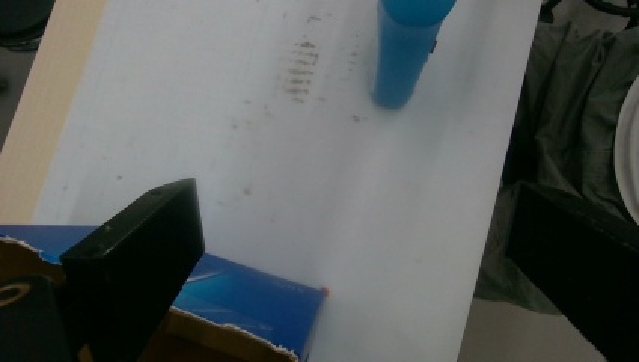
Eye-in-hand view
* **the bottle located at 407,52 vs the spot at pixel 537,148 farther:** spot at pixel 537,148
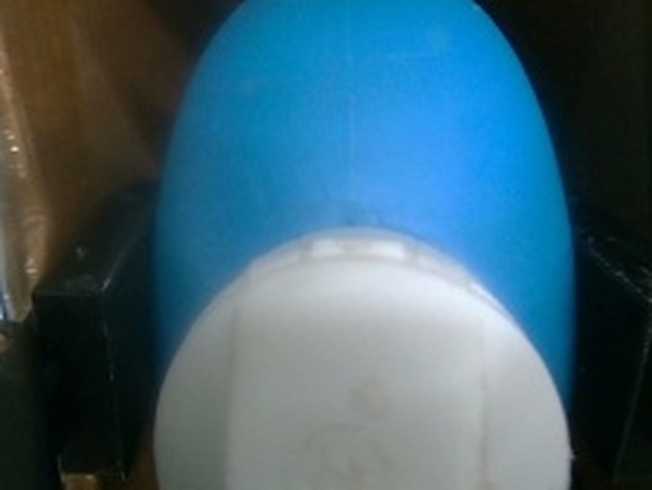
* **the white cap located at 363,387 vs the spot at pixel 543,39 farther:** spot at pixel 543,39
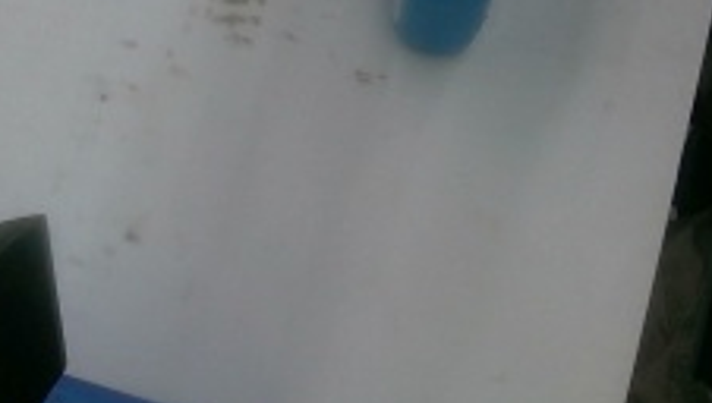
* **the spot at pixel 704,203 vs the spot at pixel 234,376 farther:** spot at pixel 704,203
